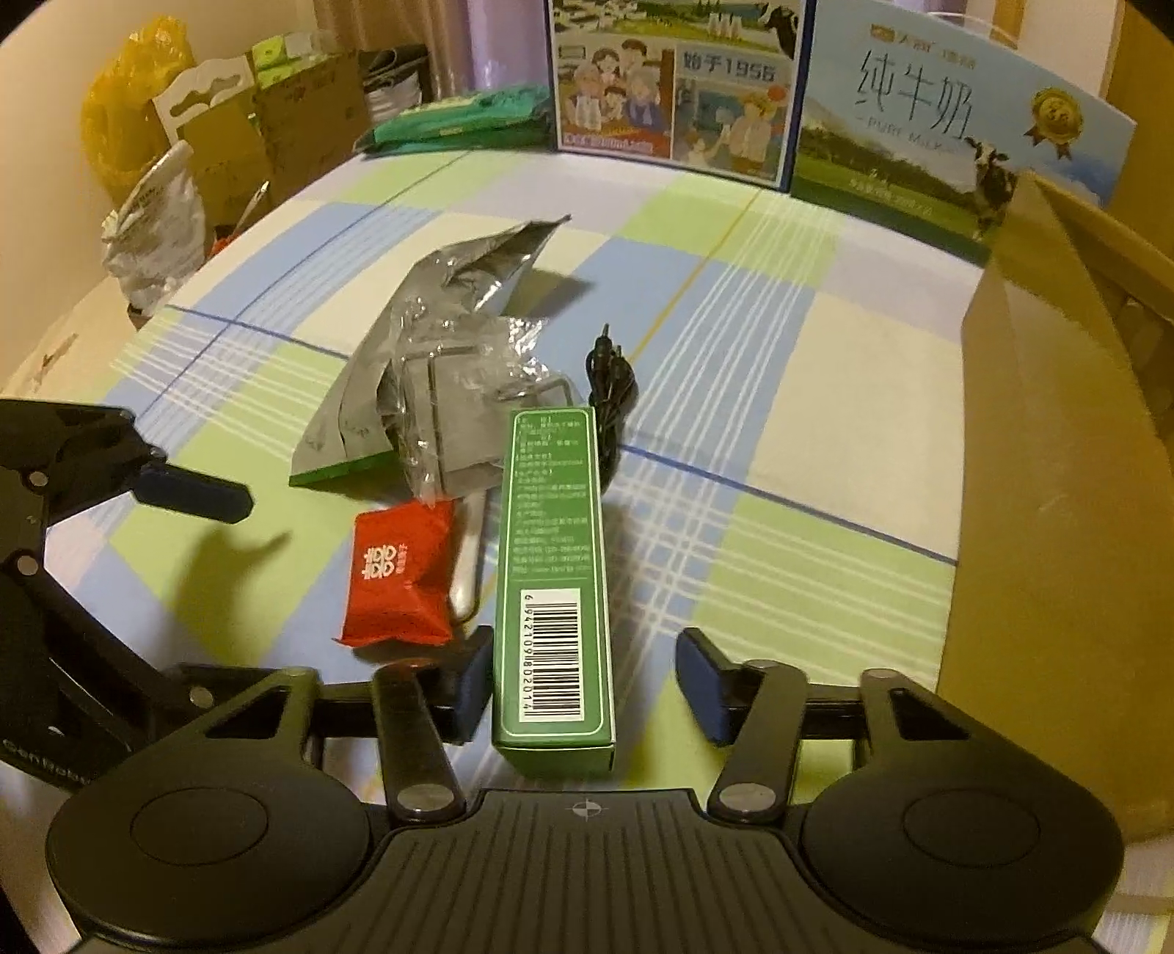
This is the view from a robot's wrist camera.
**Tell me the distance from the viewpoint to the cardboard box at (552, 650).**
13.8 centimeters

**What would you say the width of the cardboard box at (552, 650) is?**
3.0 centimeters

